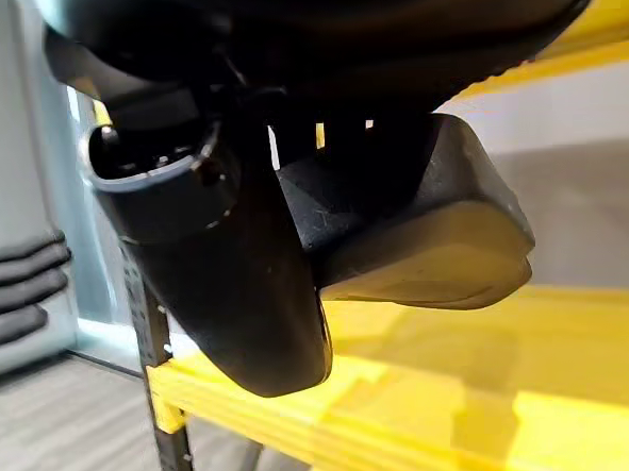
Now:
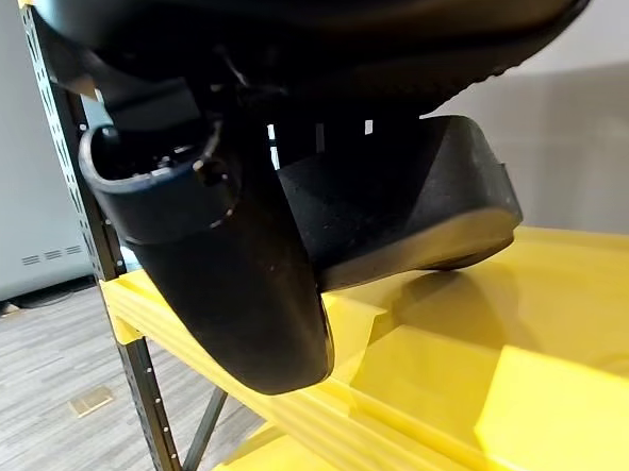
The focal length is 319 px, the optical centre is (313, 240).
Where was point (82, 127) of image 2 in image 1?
hidden
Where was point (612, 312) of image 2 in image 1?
out of view
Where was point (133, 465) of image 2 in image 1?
out of view
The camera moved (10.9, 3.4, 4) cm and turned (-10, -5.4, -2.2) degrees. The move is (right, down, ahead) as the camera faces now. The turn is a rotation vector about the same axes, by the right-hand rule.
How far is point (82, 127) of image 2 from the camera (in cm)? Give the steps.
Same point in image 1: hidden, so can't triangulate
Estimated depth ≈ 46.5 cm
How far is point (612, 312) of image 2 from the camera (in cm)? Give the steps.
Same point in image 1: out of view, so can't triangulate
Estimated depth ≈ 16.2 cm
